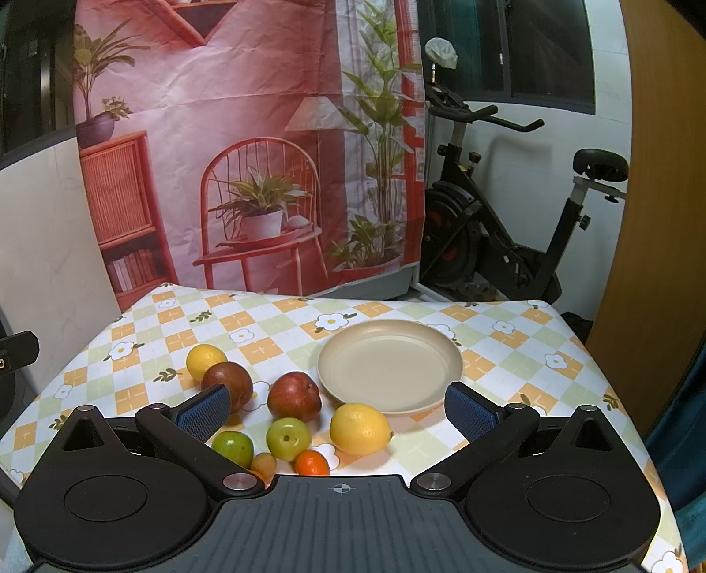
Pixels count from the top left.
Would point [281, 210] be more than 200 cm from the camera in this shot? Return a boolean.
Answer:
false
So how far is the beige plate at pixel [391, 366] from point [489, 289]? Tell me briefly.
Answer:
About 126.7 cm apart.
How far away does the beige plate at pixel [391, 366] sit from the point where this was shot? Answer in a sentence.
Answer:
The camera is 45.4 cm from the beige plate at pixel [391, 366].
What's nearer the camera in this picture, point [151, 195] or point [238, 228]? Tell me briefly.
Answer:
Closer: point [151, 195]
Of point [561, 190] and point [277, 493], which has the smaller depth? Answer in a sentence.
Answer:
Point [277, 493] is closest.
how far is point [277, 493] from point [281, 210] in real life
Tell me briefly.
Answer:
Roughly 107.8 cm.
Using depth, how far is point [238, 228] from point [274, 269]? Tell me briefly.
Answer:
approx 20.0 cm
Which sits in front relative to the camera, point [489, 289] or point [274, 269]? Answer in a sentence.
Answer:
It's point [274, 269].
